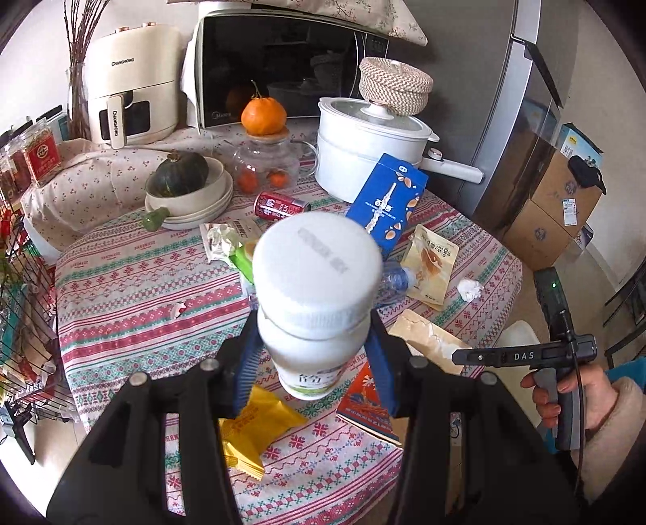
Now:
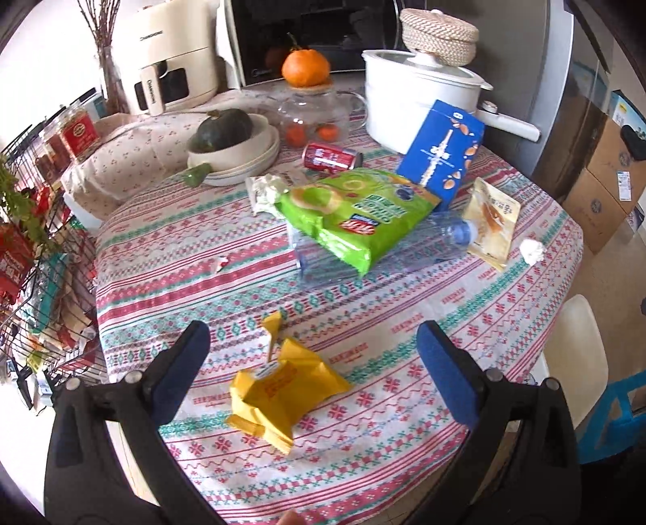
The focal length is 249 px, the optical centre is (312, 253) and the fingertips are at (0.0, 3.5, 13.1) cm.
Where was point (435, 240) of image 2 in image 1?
[376, 289]
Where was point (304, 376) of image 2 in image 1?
[264, 413]
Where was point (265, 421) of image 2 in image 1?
[236, 453]
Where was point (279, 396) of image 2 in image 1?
[245, 431]
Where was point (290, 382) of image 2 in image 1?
[253, 419]
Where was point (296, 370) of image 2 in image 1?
[258, 408]
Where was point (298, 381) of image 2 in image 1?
[260, 417]
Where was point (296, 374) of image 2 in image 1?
[257, 412]
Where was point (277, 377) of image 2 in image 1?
[242, 415]
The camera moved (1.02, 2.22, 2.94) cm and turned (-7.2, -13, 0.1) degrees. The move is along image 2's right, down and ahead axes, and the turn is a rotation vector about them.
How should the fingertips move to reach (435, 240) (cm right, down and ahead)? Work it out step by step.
In image 1: (376, 289)
Lens distortion: too large to triangulate
Depth by eye ~ 25.3 cm
Right of the camera ~ 13.7 cm
Down from the camera ~ -1.5 cm
From the fingertips = (right, down, depth) - fingertips = (13.7, -1.5, 25.3) - (0.0, 3.5, 13.1) = (13.7, -5.0, 12.2) cm
Between the fingers? no
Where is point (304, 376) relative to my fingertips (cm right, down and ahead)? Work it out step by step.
In image 1: (264, 413)
Lens distortion: too large to triangulate
Depth by eye ~ 19.2 cm
Right of the camera ~ -0.7 cm
Down from the camera ~ 10.3 cm
From the fingertips = (right, down, depth) - fingertips = (-0.7, 10.3, 19.2) - (0.0, 3.5, 13.1) = (-0.7, 6.8, 6.1) cm
Between the fingers? no
